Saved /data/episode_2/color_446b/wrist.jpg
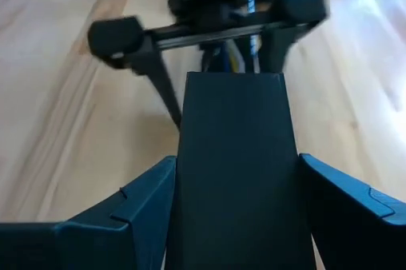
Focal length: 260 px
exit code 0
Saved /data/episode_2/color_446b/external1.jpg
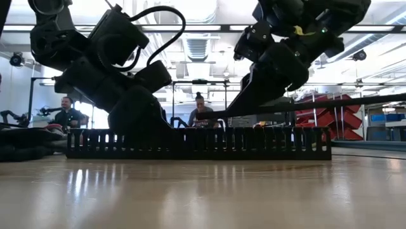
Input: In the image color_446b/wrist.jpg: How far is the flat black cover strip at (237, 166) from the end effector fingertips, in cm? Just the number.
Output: 1.4
